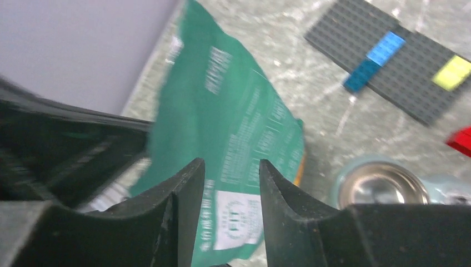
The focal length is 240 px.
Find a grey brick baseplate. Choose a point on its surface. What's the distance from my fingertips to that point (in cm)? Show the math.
Where the fingertips would meet: pixel (230, 162), depth ≈ 14.9 cm
Grey brick baseplate: pixel (349, 30), depth ≈ 48.3 cm
Ahead = object depth - fingertip depth = 48.3 - 14.9 = 33.4 cm
Right of the fingertips ≈ 22.6 cm
Down from the fingertips ≈ -22.3 cm
Straight-line distance = sqrt(ahead^2 + right^2 + down^2) = sqrt(33.4^2 + 22.6^2 + (-22.3)^2) = 46.1 cm
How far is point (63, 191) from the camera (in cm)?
13.9
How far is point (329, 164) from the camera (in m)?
0.47
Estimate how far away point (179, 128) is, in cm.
18.0
